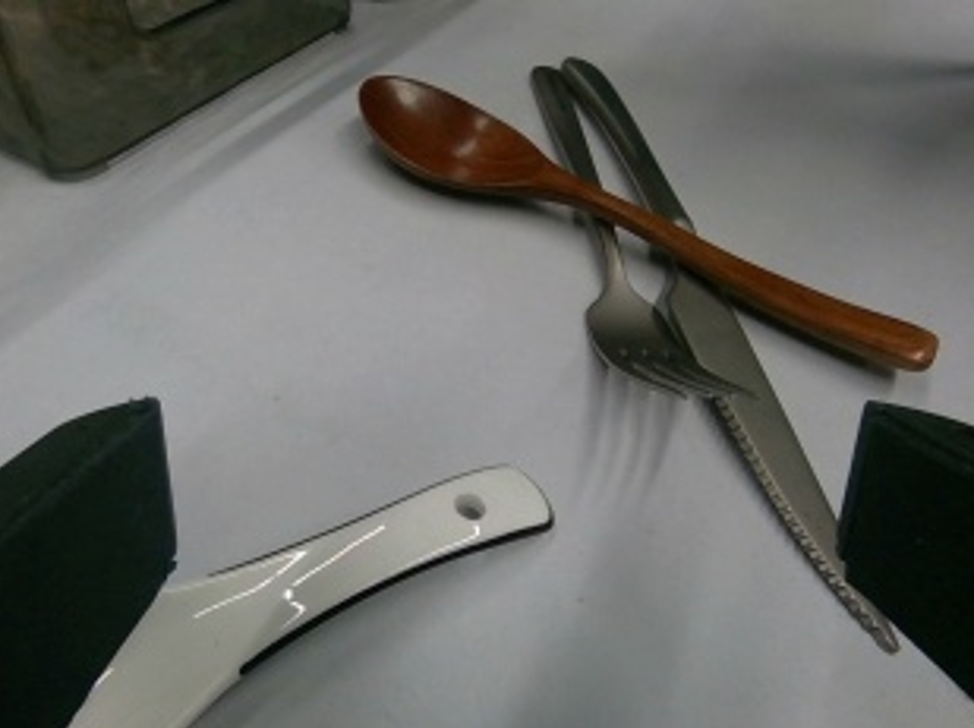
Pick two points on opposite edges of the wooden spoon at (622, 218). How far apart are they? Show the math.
Real size ≈ 17.8 cm
Opposite edges: (361, 102), (932, 356)
Size in pixels = √((932 - 361)² + (356 - 102)²) = 625 px
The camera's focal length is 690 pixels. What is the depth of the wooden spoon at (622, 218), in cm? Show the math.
Depth = focal length · real size / size in pixels = 690 · 17.8 / 625 = 19.7 cm
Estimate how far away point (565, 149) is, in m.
0.24
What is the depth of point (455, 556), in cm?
14.0
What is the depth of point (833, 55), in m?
0.32
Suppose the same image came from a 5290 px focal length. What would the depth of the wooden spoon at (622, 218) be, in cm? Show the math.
Depth = focal length · real size / size in pixels = 5290 · 17.8 / 625 = 150.7 cm
